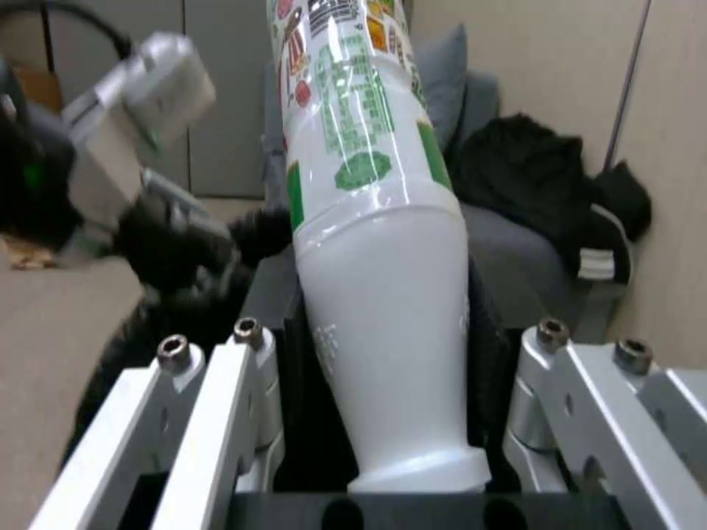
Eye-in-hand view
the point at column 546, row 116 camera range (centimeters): 106.2
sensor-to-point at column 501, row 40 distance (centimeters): 123.6
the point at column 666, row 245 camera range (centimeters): 76.8
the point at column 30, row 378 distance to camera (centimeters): 74.3
